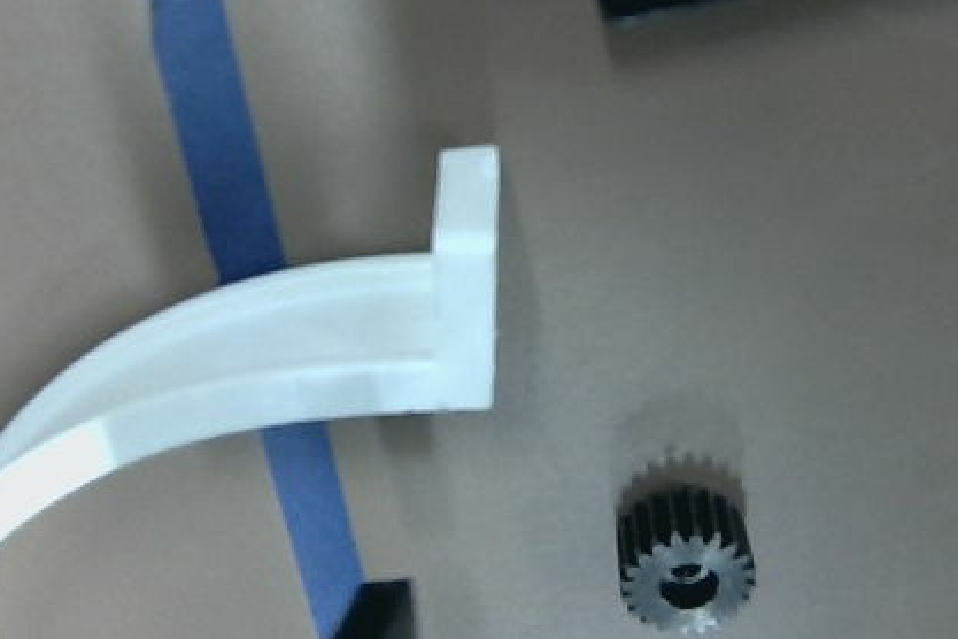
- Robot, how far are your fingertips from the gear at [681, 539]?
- It's 1.1 centimeters.
